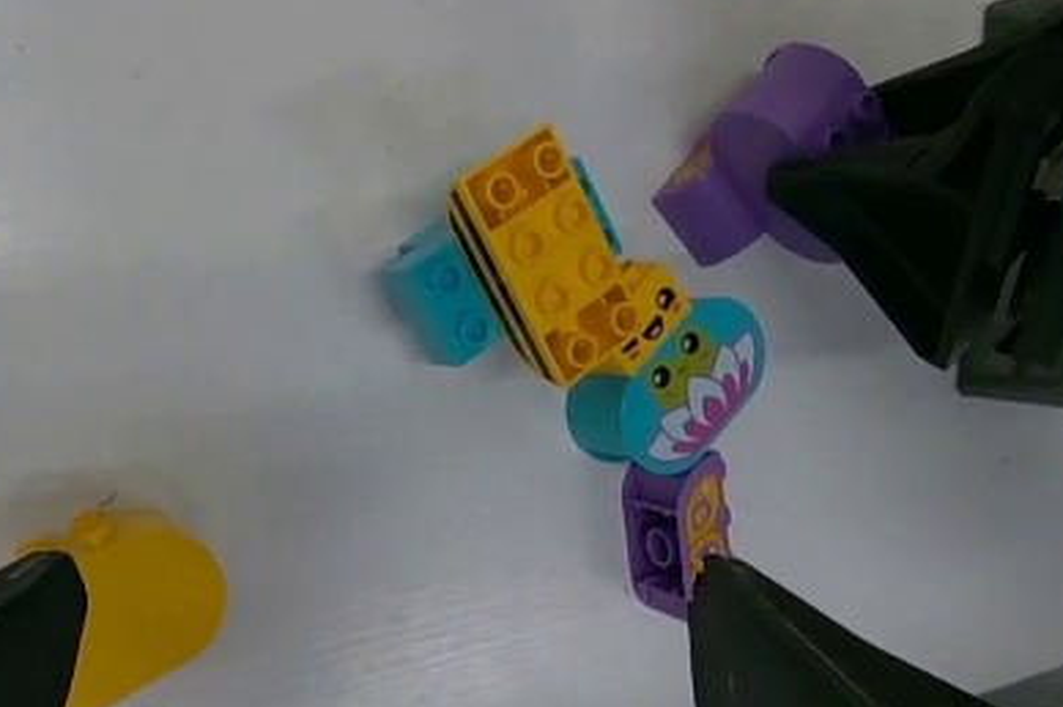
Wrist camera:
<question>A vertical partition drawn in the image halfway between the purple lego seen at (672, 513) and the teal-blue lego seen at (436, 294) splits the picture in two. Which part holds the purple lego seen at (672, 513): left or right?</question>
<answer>Right</answer>
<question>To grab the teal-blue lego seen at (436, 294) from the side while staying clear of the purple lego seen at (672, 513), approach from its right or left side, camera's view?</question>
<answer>Left</answer>
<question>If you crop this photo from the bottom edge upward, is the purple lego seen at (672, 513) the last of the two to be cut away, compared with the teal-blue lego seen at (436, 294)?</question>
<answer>No</answer>
